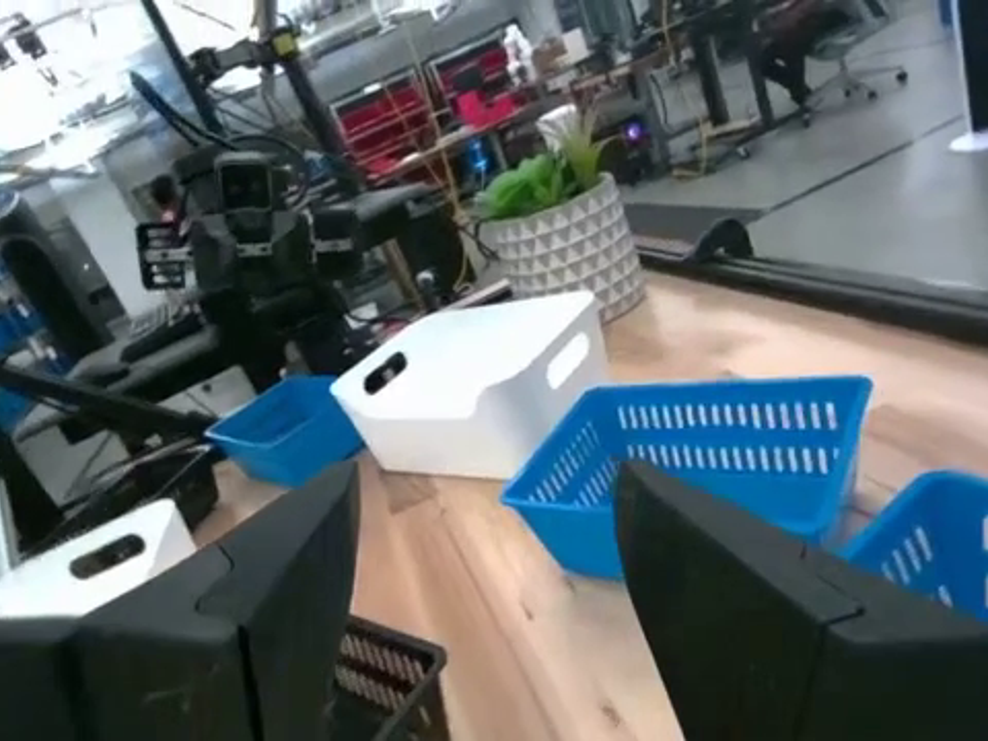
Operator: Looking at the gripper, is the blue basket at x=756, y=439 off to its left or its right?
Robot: Right.
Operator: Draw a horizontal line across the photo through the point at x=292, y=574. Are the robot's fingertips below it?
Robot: No.
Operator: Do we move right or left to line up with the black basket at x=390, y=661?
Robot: Left.
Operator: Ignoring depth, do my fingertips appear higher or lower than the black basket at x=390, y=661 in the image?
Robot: In the image, the fingertips appear higher than the black basket at x=390, y=661.
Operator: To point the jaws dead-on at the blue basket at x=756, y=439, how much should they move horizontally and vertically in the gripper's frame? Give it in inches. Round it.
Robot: Go 7 inches right and 4 inches down.
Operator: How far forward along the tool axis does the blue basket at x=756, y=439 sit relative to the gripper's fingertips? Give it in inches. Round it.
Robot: 9 inches.
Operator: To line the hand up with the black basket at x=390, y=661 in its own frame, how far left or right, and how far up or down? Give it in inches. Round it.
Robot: Left: 1 inch, then down: 7 inches.
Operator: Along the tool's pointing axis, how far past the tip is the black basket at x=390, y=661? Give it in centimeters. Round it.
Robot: 13 centimeters.
